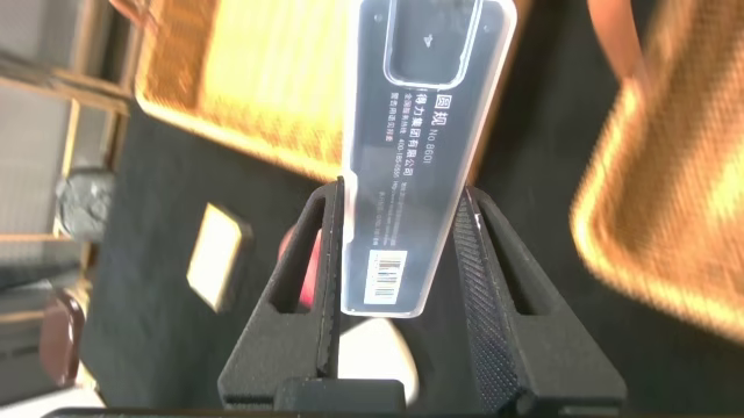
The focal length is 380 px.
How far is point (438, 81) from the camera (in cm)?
9.0
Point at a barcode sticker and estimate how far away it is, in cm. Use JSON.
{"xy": [386, 265], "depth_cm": 13.4}
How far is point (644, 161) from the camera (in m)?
0.212
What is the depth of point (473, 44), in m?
0.084
